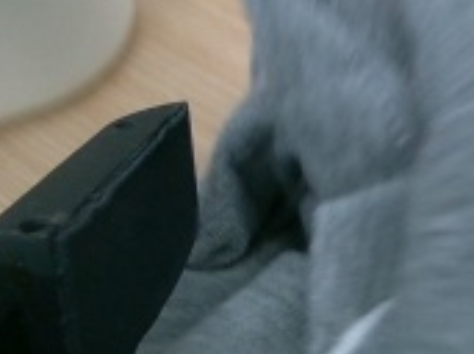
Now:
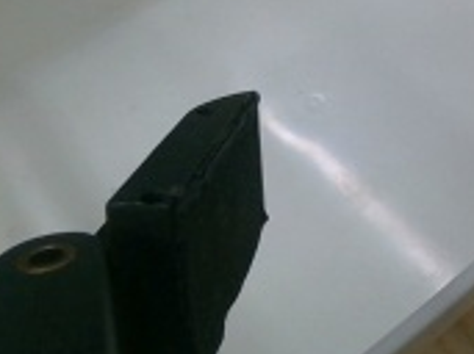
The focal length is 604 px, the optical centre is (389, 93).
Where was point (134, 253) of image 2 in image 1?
on the gripper
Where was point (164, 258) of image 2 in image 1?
on the gripper
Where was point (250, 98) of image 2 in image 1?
on the gripper
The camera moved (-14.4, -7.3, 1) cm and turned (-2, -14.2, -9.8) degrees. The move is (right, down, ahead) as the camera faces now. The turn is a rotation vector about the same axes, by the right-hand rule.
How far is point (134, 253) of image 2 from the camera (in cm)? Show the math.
Match in image 1: it moves with the camera, so can't triangulate
Estimated depth ≈ 6.6 cm
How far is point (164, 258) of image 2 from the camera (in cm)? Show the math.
Match in image 1: it moves with the camera, so can't triangulate
Estimated depth ≈ 6.6 cm
